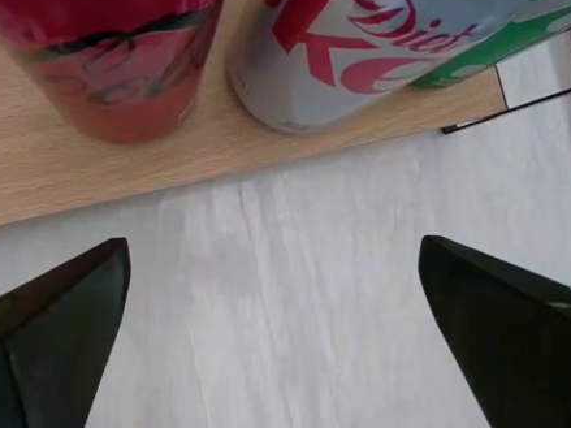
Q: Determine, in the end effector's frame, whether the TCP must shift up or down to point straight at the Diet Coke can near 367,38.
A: up
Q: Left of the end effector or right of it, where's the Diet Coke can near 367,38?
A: right
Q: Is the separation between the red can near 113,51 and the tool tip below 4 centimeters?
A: no
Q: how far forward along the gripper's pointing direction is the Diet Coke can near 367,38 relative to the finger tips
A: 0.7 inches
